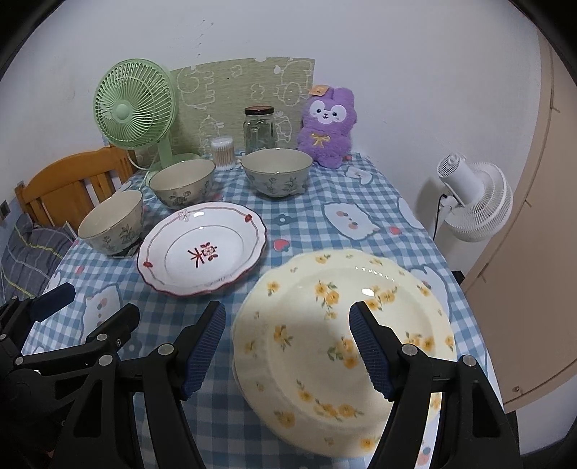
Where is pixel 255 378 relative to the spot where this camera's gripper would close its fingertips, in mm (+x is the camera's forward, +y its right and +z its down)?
(13, -24, 60)

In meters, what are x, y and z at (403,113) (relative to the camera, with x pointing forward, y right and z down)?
(0.511, 0.350, -0.405)

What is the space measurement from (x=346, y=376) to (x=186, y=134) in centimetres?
67.5

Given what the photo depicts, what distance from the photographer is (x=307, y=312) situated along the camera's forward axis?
0.213 m

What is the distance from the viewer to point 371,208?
0.389 metres

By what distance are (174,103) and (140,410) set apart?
0.485 metres

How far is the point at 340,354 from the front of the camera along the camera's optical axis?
184 mm

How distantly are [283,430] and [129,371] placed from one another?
0.110 metres

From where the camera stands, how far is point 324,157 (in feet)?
1.627

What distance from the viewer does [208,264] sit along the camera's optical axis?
0.898ft

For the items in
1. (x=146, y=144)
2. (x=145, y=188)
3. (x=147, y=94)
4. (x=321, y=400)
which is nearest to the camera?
(x=321, y=400)

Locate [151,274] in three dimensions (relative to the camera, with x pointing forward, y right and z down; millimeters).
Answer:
(227, -160, 31)

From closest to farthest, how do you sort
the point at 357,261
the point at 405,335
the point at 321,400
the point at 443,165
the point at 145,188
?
the point at 321,400, the point at 405,335, the point at 357,261, the point at 145,188, the point at 443,165

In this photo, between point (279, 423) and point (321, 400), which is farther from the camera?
point (321, 400)

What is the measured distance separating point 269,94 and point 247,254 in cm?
46.9

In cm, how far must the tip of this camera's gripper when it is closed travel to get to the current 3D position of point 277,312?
6.8

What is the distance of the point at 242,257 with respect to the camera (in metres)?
0.272

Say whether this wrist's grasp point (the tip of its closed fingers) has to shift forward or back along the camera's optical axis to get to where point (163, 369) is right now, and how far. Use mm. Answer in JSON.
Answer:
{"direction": "back", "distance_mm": 68}

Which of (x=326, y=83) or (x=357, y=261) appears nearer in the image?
(x=357, y=261)

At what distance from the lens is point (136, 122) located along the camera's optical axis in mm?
311

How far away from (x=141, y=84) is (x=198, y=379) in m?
0.466

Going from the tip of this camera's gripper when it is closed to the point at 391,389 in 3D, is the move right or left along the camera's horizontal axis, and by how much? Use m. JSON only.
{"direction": "right", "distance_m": 0.035}

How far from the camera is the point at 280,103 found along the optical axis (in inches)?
19.89

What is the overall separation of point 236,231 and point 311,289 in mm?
151

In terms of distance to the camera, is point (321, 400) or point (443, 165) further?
point (443, 165)

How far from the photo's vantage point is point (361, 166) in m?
0.524

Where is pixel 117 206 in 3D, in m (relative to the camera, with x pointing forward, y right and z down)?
(0.296, -0.292, -0.071)
